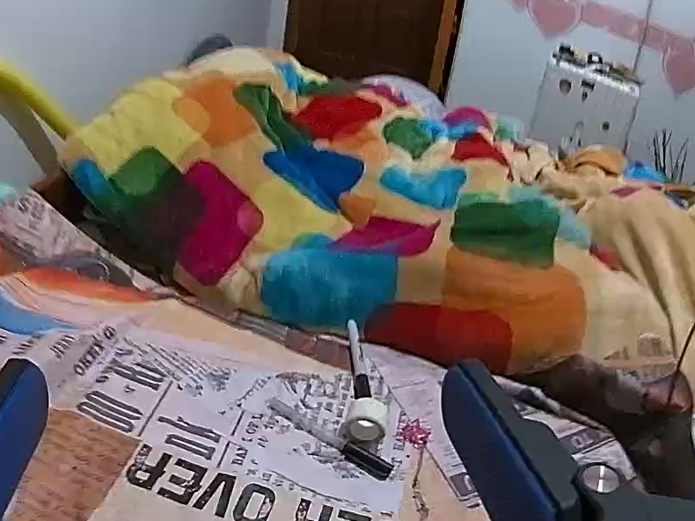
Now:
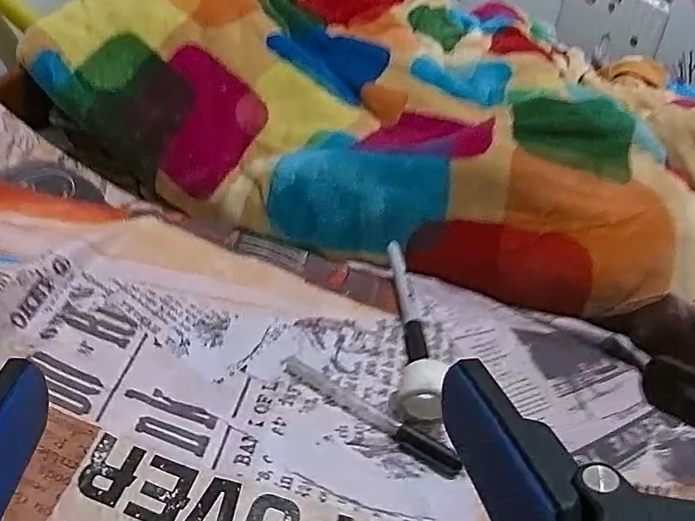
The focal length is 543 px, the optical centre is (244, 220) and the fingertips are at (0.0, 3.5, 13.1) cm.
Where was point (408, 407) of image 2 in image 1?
[353, 431]
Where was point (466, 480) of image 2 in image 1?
[395, 480]
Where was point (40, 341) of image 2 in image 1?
[96, 384]
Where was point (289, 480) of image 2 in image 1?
[269, 475]
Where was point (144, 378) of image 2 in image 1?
[171, 410]
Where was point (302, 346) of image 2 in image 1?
[280, 391]
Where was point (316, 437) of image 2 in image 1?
[288, 449]
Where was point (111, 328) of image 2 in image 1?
[146, 377]
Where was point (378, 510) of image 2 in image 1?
[329, 497]
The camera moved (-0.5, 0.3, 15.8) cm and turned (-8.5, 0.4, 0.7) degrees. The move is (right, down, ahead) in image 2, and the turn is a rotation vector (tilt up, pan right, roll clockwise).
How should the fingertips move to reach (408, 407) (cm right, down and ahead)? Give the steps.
In image 1: (353, 431)
Lens distortion: too large to triangulate
Estimated depth ≈ 28.8 cm
Right of the camera ≈ 9.4 cm
Down from the camera ≈ 10.7 cm
Offset = (right, down, depth) − fingertips = (9.4, 10.7, 28.8) − (0.0, 3.5, 13.1) = (9.4, 7.2, 15.7) cm
Between the fingers? no
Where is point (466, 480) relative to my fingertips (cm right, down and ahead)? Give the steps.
In image 1: (395, 480)
Lens distortion: significant, but it mostly cancels in the depth
With the camera's turn undone = (395, 480) rotated by (8.5, -0.4, -0.7) degrees = (385, 385)
Disparity in y = 385 − 480 = -95 px
Pixels from centre = 385 − 220 = 165 px
Depth = (focal length × move down − pixels from centre × move ahead) / disparity = (543 × 0.3 − 165 × 15.8) / (-95) = (162.9 − 2607) / (-95) = -2444.1 / (-95) = 25.7 cm
Right of the camera ≈ 12.4 cm
Down from the camera ≈ 14.4 cm
Offset = (right, down, depth) − fingertips = (12.4, 14.4, 25.7) − (0.0, 3.5, 13.1) = (12.4, 10.9, 12.6) cm
Between the fingers? no
